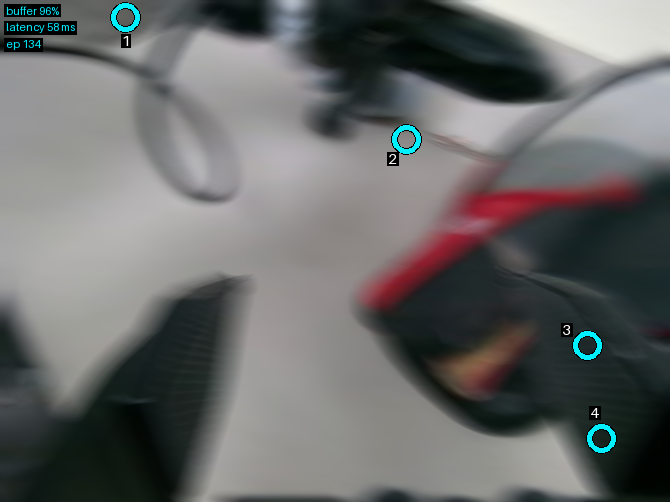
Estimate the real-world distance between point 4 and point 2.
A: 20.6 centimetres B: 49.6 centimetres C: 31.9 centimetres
C
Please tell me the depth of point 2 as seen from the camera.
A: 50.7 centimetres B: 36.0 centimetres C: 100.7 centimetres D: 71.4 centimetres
B
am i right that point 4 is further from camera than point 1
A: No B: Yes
A
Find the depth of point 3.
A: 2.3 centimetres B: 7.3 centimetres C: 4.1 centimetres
B
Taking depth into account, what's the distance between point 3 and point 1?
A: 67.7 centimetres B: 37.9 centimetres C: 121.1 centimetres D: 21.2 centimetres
D
